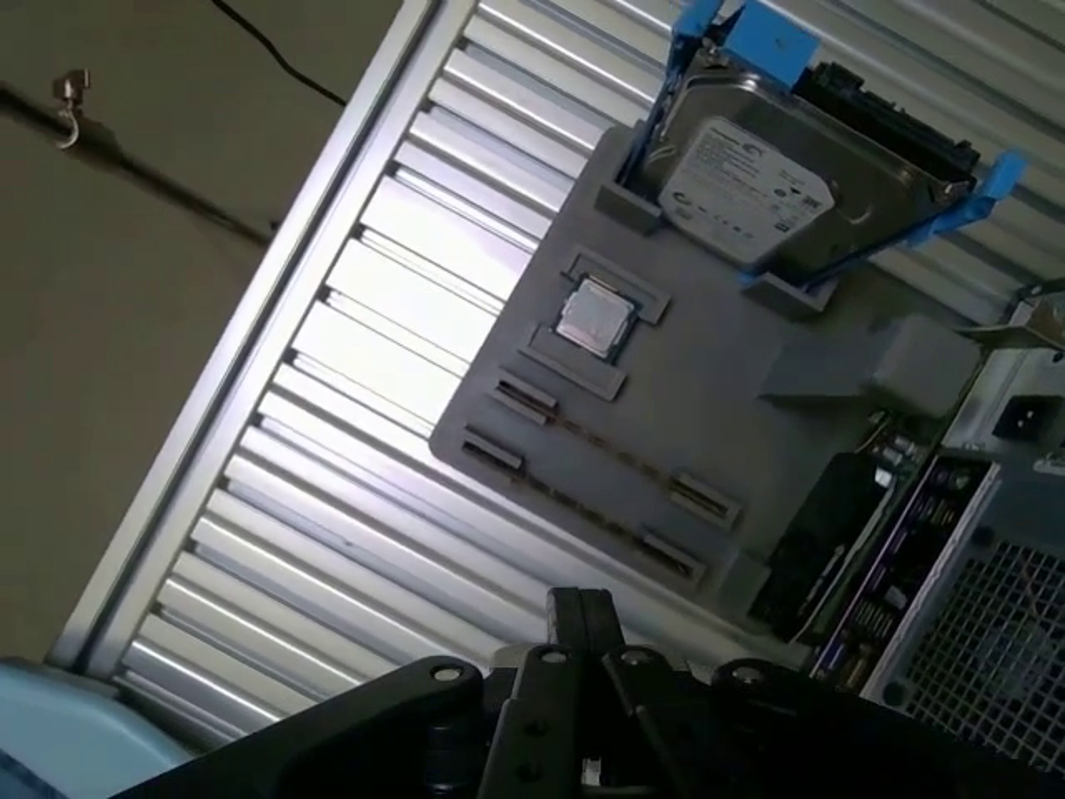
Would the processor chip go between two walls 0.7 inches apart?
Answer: no
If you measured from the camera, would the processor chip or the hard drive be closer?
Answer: The hard drive is closer to the camera.
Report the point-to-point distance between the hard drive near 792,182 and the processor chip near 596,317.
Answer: I get 4.8 inches.
